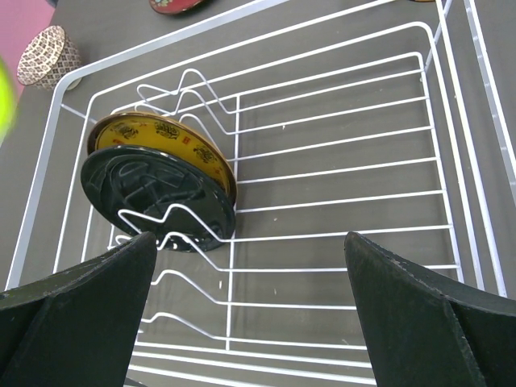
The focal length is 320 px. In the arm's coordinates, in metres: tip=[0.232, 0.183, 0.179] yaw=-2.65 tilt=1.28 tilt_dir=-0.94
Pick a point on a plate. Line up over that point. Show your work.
Plate: at (143, 129)
Where the gripper would land: (327, 278)
Error right in the image ~ -0.128 m
Error up in the image ~ 0.123 m
Image right, in the arm's axes = (cos(yaw), sin(yaw)) = (cos(-2.65), sin(-2.65)) = (-0.882, -0.472)
Image up, in the arm's axes = (-sin(yaw), cos(yaw)) = (0.472, -0.882)
Move = error right * image right + error up * image up = -0.128 * (-0.882, -0.472) + 0.123 * (0.472, -0.882) = (0.171, -0.048) m
New position = tip + move = (0.232, 0.183) + (0.171, -0.048) = (0.403, 0.135) m
Length of the move = sqrt(0.171**2 + (-0.048)**2) = 0.178 m
Lined up to begin with (within 0.02 m)? 0.178 >= 0.02, so no
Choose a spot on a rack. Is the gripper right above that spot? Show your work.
Rack: at (237, 120)
Where the gripper would land: (327, 278)
Error right in the image ~ -0.090 m
Error up in the image ~ 0.188 m
Image right, in the arm's axes = (cos(yaw), sin(yaw)) = (cos(-2.65), sin(-2.65)) = (-0.882, -0.472)
Image up, in the arm's axes = (-sin(yaw), cos(yaw)) = (0.472, -0.882)
Move = error right * image right + error up * image up = -0.090 * (-0.882, -0.472) + 0.188 * (0.472, -0.882) = (0.168, -0.123) m
New position = tip + move = (0.232, 0.183) + (0.168, -0.123) = (0.400, 0.060) m
Length of the move = sqrt(0.168**2 + (-0.123)**2) = 0.208 m
Lined up (within 0.02 m)? 0.208 >= 0.02, so no
